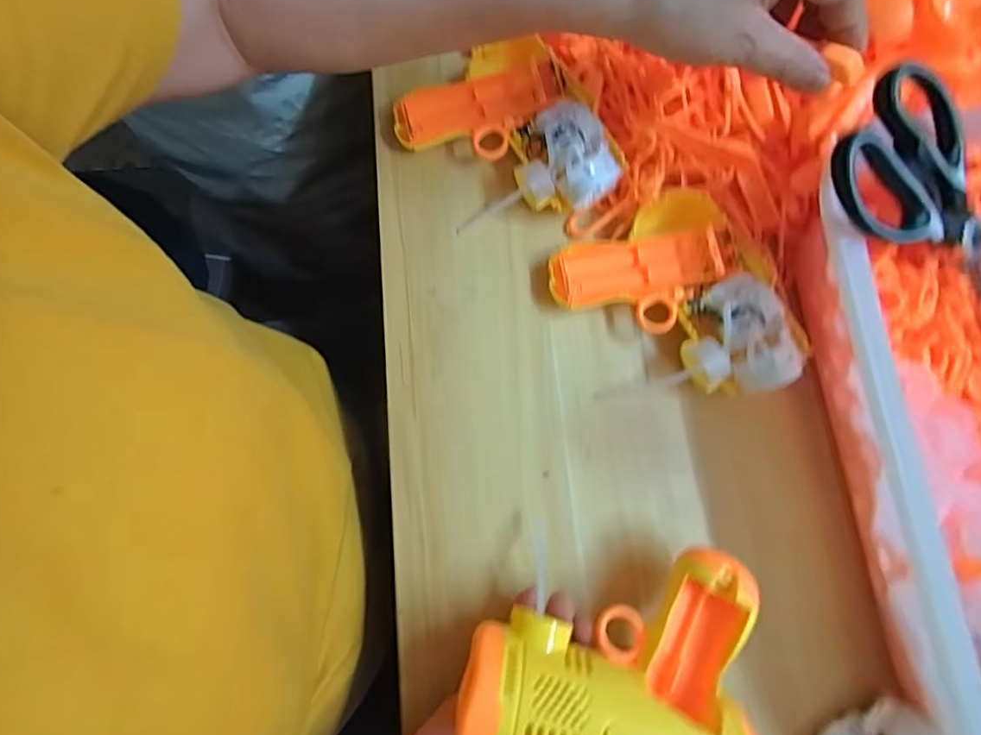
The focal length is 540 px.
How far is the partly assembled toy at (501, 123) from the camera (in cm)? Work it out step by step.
Edges: (477, 48), (584, 212)
Physical size ≈ 13.7 cm
Apparent size = √((584 - 477)² + (212 - 48)²) = 196 px
Distance from the camera = focal length · physical size / apparent size = 540 · 13.7 / 196 = 37.7 cm
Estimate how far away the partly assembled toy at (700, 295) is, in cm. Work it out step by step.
Edges: (565, 246), (798, 380)
Physical size ≈ 17.4 cm
Apparent size = √((798 - 565)² + (380 - 246)²) = 269 px
Distance from the camera = focal length · physical size / apparent size = 540 · 17.4 / 269 = 34.9 cm
